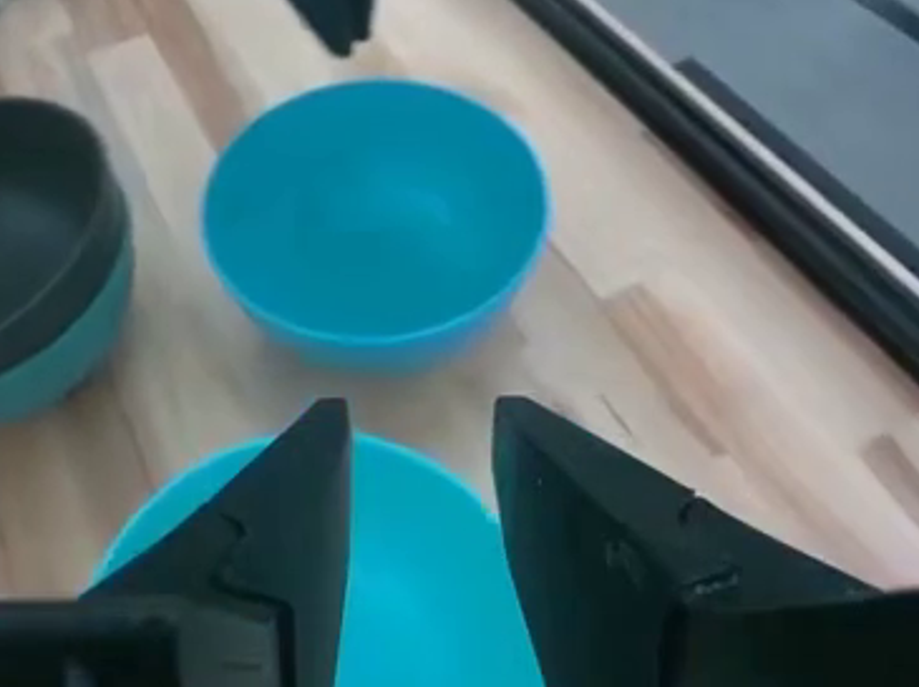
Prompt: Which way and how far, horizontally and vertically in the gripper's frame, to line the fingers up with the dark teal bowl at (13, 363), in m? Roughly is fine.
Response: 0.14 meters to the left, 0.08 meters down

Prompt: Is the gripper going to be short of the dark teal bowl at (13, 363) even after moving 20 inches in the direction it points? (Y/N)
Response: N

